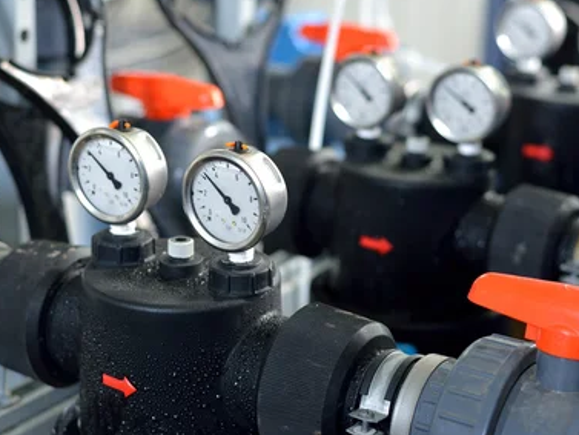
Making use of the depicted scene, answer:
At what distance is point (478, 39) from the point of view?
2.76m

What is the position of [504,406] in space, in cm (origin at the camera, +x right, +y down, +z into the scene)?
(13, 12, 73)

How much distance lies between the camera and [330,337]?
2.56ft

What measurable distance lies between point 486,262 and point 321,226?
0.18 meters

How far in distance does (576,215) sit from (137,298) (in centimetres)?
48

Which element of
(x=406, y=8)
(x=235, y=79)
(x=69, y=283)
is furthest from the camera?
(x=406, y=8)

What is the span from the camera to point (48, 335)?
878 millimetres

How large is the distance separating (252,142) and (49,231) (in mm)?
376

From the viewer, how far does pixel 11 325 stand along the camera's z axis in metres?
0.87

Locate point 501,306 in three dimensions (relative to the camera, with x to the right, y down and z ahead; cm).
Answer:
(14, 6, 76)

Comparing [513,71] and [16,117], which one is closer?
[16,117]

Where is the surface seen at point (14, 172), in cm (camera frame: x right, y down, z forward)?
(-26, -4, 111)

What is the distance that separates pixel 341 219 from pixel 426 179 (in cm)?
10

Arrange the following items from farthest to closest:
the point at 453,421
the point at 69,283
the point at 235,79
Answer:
the point at 235,79, the point at 69,283, the point at 453,421

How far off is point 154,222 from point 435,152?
0.30 m

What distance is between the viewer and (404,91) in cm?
121

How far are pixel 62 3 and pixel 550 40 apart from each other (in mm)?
588

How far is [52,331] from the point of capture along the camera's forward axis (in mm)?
874

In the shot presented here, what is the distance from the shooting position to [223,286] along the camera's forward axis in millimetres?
799

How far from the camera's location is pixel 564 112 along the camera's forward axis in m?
1.37

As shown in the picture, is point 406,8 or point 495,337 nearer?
point 495,337

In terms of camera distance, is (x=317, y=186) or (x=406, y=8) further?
(x=406, y=8)

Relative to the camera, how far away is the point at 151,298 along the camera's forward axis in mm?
786
